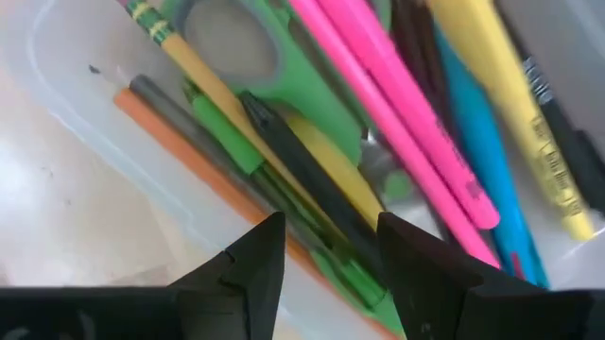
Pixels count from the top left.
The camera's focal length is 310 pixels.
the spot at pixel (244,171) distance from lens: 11 centimeters
the spot at pixel (170,66) to the spot at pixel (311,45) straight line: 6 centimeters
the spot at pixel (194,279) observed depth: 6 centimeters
the spot at pixel (311,45) distance to camera: 11 centimeters
distance from camera to the spot at pixel (170,66): 12 centimeters
proximity winner the spot at pixel (535,54) vs the spot at pixel (500,70): The spot at pixel (500,70)
